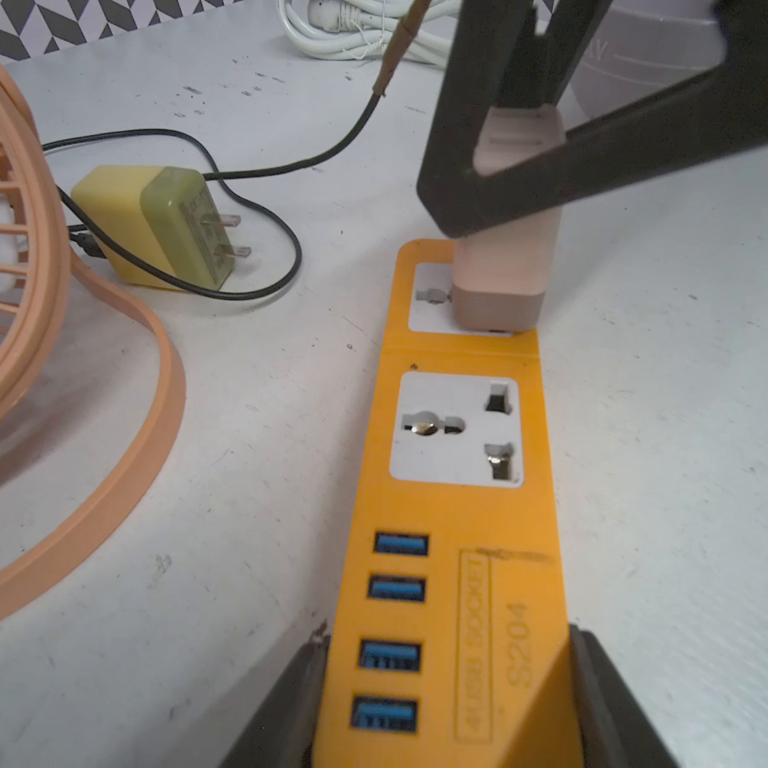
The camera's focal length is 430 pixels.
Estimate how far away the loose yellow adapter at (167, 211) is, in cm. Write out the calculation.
Real size ≈ 4.3 cm
Endpoints: (134, 253), (198, 172)
Apparent size = √((198 − 134)² + (253 − 172)²) = 103 px
Distance = focal length × real size ÷ apparent size = 430 × 4.3 ÷ 103 = 18.0 cm
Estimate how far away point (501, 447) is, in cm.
11.5
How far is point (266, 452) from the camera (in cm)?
15.2
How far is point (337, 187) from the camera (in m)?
0.251
